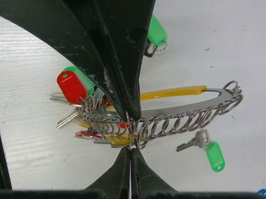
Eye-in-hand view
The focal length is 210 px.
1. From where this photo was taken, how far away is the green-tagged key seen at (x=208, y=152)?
30.6cm
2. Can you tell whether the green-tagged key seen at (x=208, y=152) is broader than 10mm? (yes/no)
Yes
